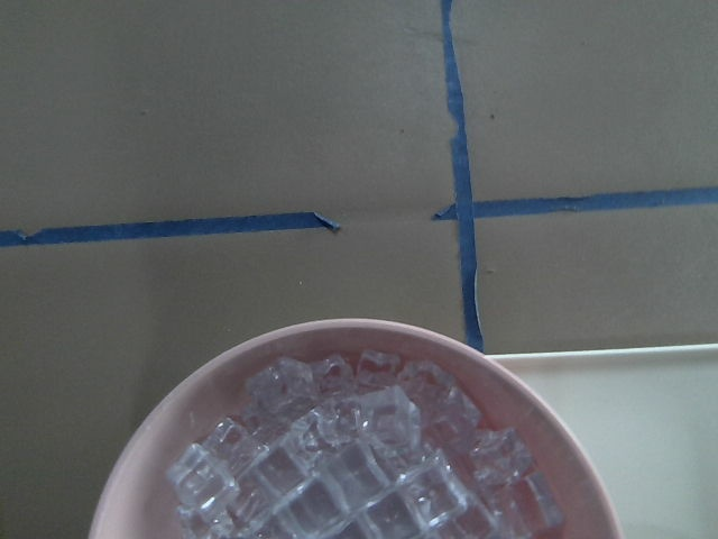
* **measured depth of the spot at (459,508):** 9 in
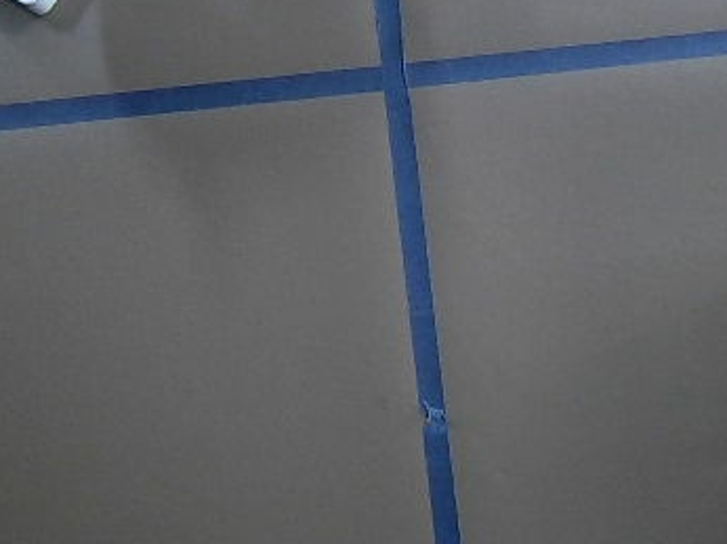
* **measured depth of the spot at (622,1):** 15 in
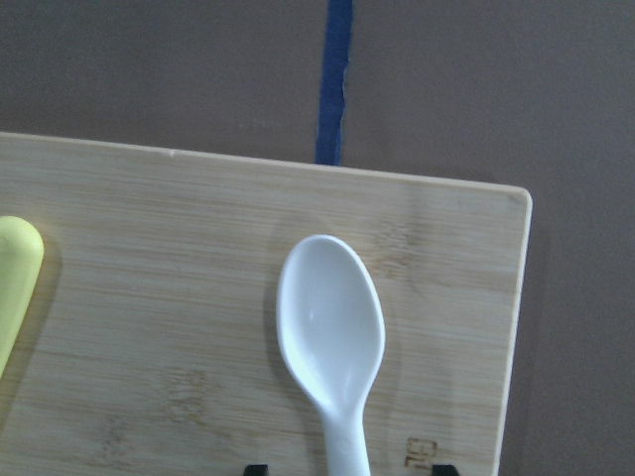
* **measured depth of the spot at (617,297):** 6 in
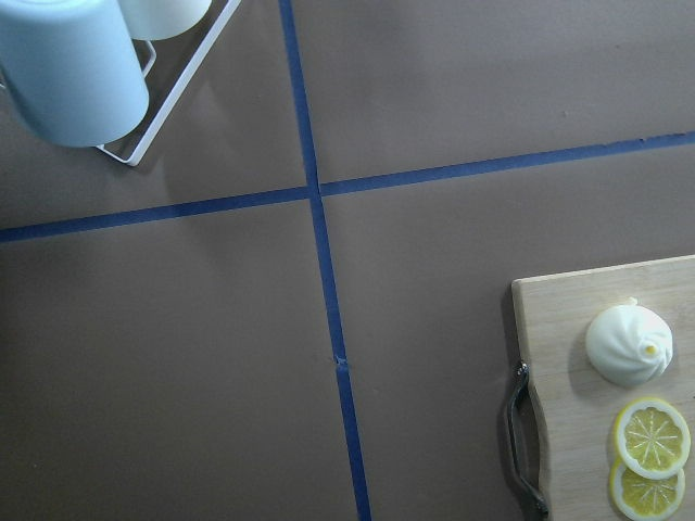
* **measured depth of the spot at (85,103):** 11 in
